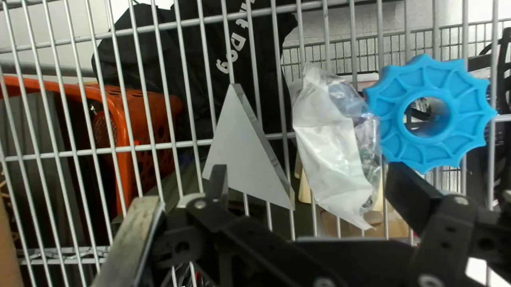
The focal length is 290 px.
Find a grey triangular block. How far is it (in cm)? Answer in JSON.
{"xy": [243, 148], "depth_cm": 22.2}
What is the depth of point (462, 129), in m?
0.20
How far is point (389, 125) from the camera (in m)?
0.21
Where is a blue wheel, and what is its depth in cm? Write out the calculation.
Location: (387, 117)
Endpoints: (416, 56), (450, 166)
Size in pixels = √((450 - 416)² + (166 - 56)²) = 115 px
True size ≈ 8.0 cm
Depth = focal length × true size / size in pixels = 290 × 8.0 / 115 = 20.2 cm
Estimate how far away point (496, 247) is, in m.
0.11
